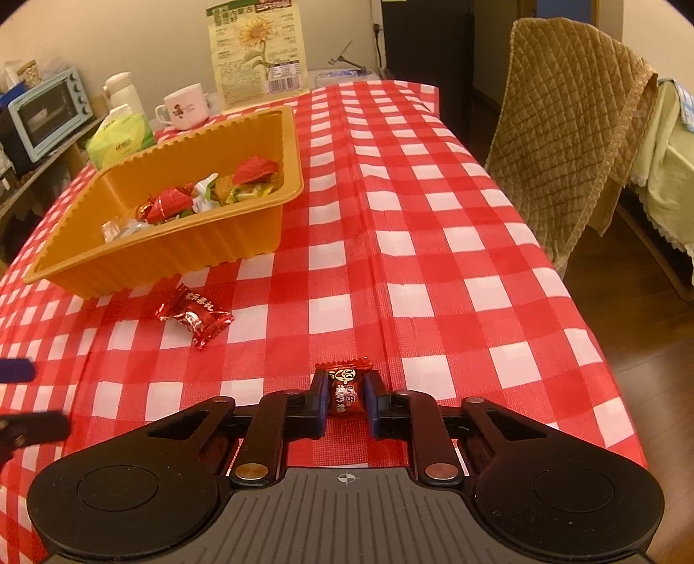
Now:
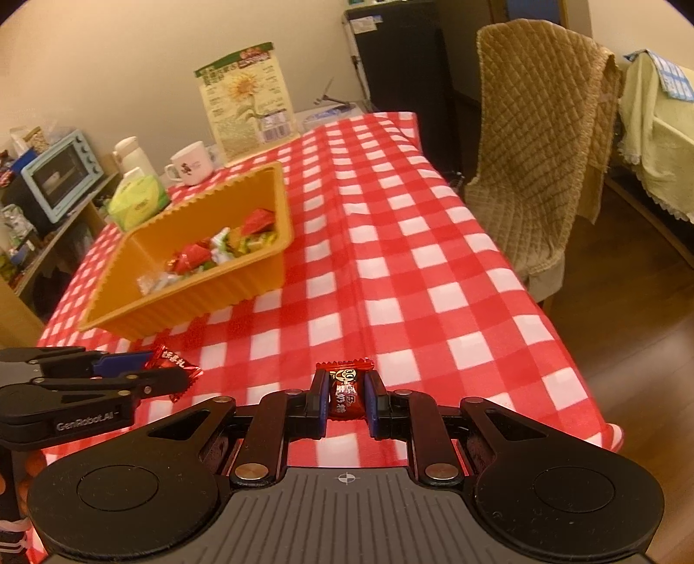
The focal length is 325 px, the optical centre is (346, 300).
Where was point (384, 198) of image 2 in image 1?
[408, 165]
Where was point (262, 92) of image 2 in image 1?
[276, 39]
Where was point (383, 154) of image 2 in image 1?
[404, 121]
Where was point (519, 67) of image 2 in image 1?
[553, 65]
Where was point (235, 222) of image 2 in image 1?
[226, 169]
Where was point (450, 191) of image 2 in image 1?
[482, 170]
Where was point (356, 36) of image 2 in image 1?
[383, 3]
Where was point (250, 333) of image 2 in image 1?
[230, 306]
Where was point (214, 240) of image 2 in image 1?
[197, 186]
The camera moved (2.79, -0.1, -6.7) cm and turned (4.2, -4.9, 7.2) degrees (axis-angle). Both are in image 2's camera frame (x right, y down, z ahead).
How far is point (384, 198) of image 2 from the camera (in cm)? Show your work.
Same point in image 1: (408, 165)
Lens distortion: too large to triangulate
Estimated depth ≈ 39.7 cm
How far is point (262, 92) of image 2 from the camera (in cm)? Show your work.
Same point in image 1: (276, 39)
Lens distortion: too large to triangulate
Estimated depth ≈ 60.8 cm
